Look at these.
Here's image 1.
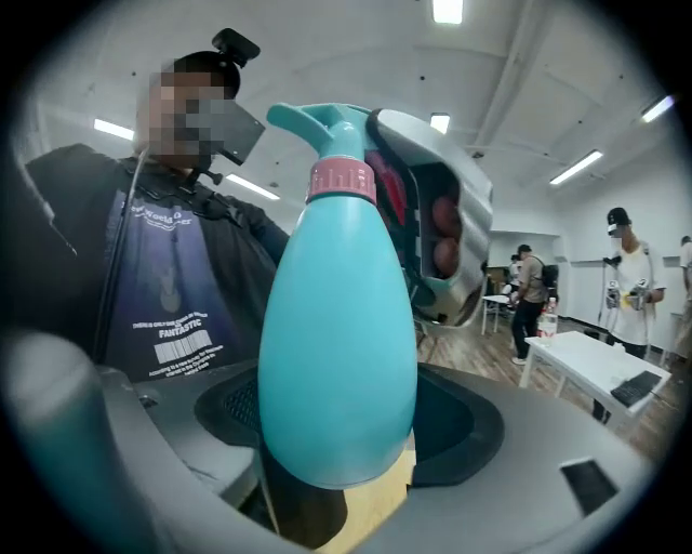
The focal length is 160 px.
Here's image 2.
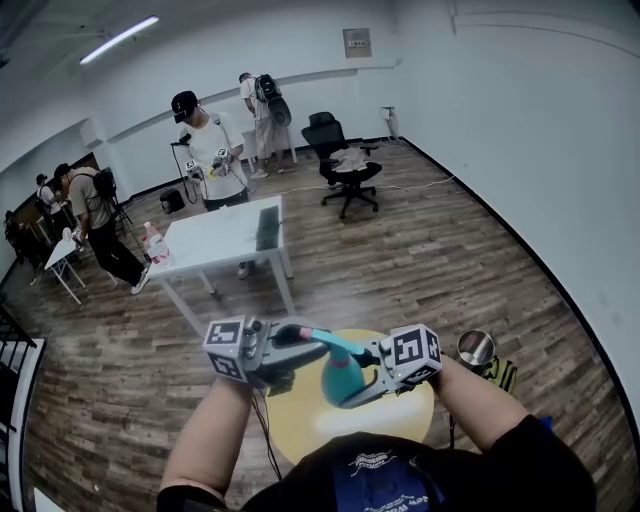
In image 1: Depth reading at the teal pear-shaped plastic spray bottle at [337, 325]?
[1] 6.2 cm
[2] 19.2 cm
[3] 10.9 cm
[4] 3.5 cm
3
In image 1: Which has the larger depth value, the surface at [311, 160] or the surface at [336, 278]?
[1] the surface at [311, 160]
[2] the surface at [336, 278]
1
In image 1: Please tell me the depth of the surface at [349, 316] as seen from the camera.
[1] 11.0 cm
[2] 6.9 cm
1
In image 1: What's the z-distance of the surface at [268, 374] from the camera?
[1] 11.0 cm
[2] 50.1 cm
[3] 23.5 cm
1
